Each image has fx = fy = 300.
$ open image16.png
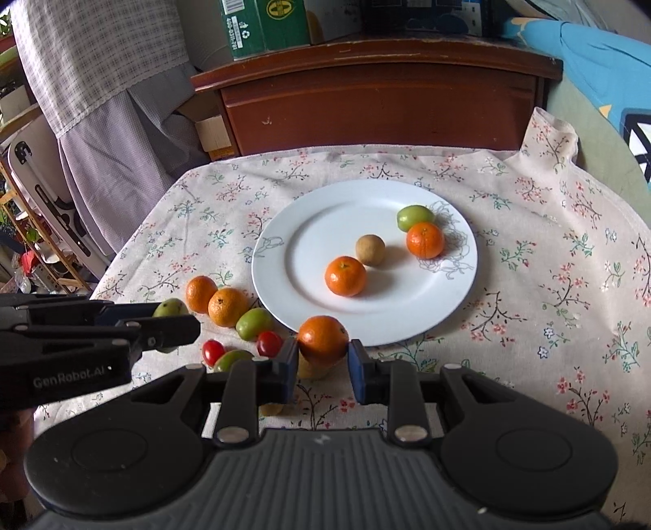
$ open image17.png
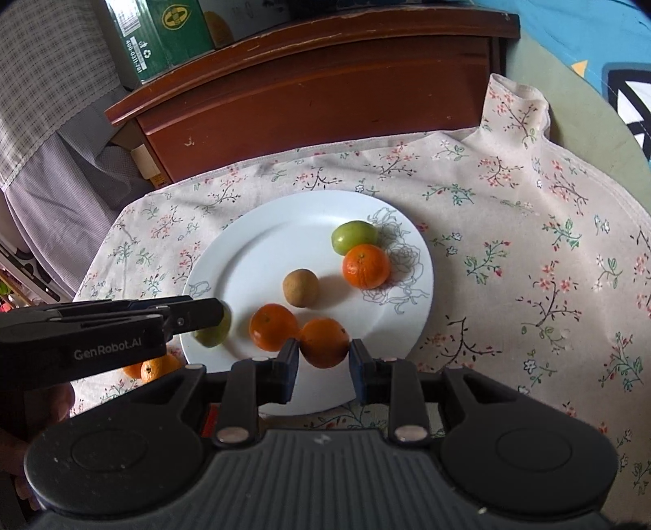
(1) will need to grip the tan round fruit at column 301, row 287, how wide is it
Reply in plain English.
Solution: Probably around 27 mm.
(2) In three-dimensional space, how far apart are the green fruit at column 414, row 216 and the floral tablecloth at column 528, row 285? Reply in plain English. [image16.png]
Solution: Estimated: 123 mm.
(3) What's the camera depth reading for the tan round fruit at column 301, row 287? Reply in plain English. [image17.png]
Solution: Around 211 mm.
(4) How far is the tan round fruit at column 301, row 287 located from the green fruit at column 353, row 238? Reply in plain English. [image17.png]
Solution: Just about 54 mm.
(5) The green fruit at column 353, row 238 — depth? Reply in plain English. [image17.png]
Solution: The camera is 224 mm from the green fruit at column 353, row 238.
